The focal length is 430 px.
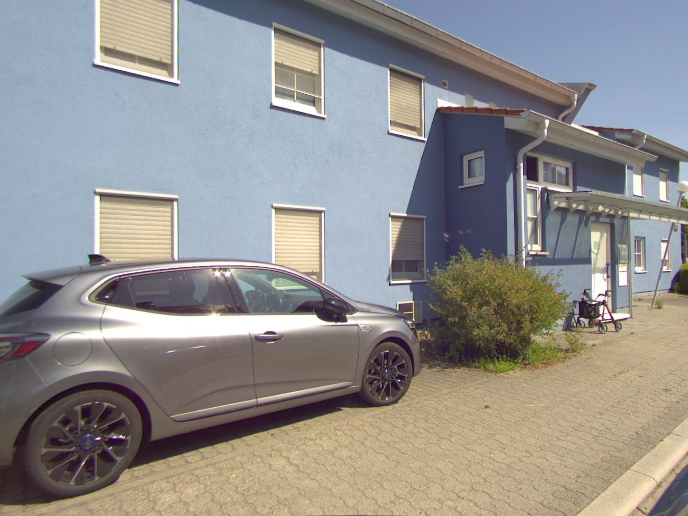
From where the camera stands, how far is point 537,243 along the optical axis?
832cm

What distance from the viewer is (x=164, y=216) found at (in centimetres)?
585

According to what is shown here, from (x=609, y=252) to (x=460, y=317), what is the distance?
19.7 feet

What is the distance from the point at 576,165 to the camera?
9.10 meters

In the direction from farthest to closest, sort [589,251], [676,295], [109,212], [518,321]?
[676,295] > [589,251] > [518,321] > [109,212]

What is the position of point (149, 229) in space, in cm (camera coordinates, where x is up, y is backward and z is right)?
(36, -574, -257)

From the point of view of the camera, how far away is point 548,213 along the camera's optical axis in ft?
27.5

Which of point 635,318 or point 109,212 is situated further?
point 635,318

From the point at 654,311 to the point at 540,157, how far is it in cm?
609

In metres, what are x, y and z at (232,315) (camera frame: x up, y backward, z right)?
(-0.62, -4.90, -1.26)

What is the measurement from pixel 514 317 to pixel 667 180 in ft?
53.2

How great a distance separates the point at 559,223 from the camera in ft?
28.2

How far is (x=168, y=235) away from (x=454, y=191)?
5.53 metres

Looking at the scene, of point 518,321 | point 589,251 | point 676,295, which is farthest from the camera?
point 676,295

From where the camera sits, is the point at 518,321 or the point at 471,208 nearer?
the point at 518,321

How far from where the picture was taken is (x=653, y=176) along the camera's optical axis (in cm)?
1617

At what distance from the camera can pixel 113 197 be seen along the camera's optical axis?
5.49 metres

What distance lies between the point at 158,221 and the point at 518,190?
20.0 ft

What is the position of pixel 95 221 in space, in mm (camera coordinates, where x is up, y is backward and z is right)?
(434, -5352, -3046)

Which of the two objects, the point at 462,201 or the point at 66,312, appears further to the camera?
the point at 462,201

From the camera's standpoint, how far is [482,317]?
595 cm

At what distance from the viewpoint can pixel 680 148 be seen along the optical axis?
1626cm

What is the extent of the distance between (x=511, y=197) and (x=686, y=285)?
14.6 metres
